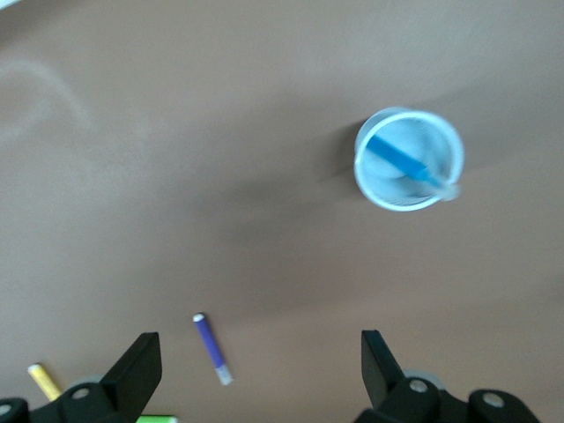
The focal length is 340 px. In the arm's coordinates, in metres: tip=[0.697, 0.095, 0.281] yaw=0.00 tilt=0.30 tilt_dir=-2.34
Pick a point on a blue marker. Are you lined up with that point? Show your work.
Blue marker: pixel (203, 325)
Going straight down, the gripper lands at: (321, 187)
Offset right in the image ≈ -0.175 m
Offset up in the image ≈ -0.222 m
Image right, in the arm's axes = (cos(yaw), sin(yaw)) = (cos(0.00), sin(0.00)) = (1.000, 0.000)
Image up, in the arm's axes = (-sin(yaw), cos(yaw)) = (0.000, 1.000)
Move = offset right * image right + offset up * image up = -0.175 * (1.000, 0.000) + (-0.222) * (0.000, 1.000) = (-0.175, -0.222) m
Target = tip + move = (0.697, 0.095) + (-0.175, -0.222) = (0.522, -0.127) m
Length of the move = sqrt((-0.175)^2 + (-0.222)^2) = 0.283 m
Lined up (within 0.02 m)? 0.283 >= 0.02, so no
